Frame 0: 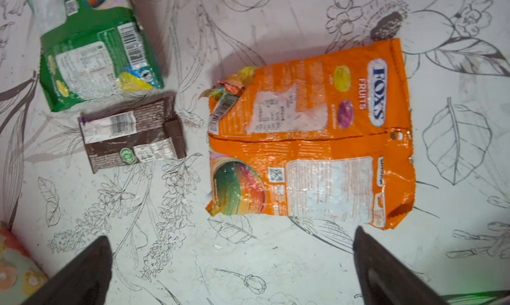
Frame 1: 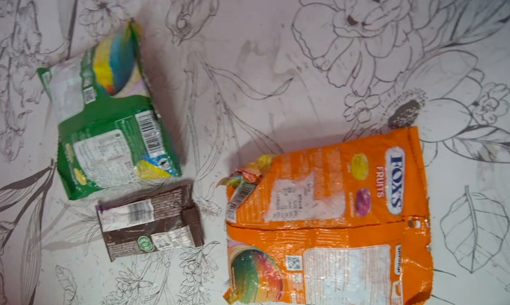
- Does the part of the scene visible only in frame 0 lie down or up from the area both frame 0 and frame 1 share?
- Down.
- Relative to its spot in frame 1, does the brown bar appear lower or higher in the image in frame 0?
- Higher.
